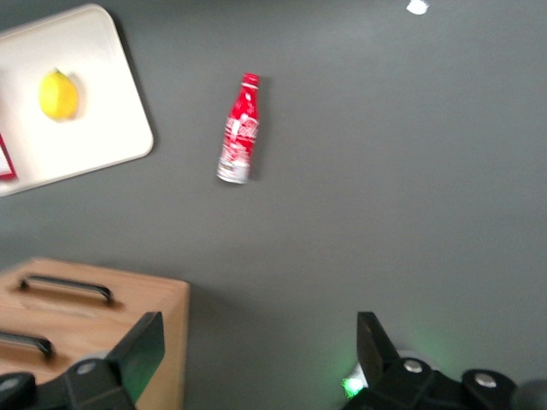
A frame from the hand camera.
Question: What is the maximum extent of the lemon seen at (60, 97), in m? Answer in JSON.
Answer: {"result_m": 0.084}

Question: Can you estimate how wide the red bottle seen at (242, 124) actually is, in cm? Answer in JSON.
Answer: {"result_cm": 5.5}

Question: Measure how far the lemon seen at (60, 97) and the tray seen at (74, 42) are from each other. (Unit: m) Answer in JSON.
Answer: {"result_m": 0.109}

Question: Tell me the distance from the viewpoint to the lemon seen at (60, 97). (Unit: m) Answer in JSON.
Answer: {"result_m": 0.566}

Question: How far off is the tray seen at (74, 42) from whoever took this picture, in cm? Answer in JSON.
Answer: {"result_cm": 58.6}

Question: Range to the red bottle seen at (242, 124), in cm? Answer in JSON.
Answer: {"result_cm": 56.1}

